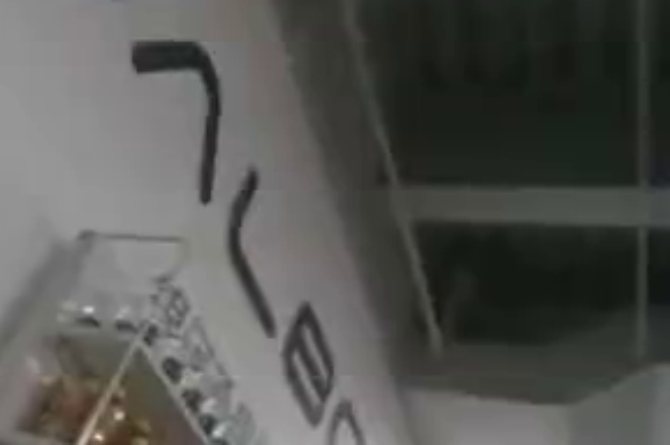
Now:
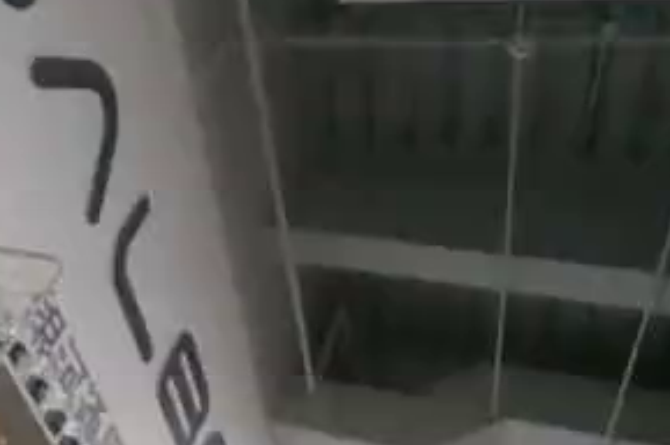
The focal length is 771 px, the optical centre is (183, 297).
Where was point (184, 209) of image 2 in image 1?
[292, 178]
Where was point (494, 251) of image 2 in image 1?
[629, 185]
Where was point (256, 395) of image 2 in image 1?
[382, 361]
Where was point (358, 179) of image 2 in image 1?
[470, 127]
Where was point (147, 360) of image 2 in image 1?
[270, 334]
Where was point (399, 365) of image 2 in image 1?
[532, 316]
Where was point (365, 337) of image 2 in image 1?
[491, 291]
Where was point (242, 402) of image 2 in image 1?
[369, 369]
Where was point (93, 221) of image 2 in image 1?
[206, 200]
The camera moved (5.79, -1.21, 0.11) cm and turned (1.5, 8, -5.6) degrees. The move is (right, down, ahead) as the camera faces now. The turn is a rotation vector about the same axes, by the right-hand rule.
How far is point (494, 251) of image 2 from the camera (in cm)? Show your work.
Match in image 1: (629, 185)
Lens distortion: small
Without the rotation = (629, 185) rotated by (-1.5, -8, 5.6) degrees = (501, 248)
Parallax in x = 501 − 494 = 7 px, too small to triangulate
Estimated depth ≈ 413.4 cm
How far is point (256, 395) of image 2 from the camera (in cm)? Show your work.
Match in image 1: (382, 361)
Lens distortion: small
Without the rotation = (382, 361) rotated by (-1.5, -8, 5.6) degrees = (263, 393)
Parallax in x = 263 − 256 = 7 px, too small to triangulate
Estimated depth ≈ 555.1 cm
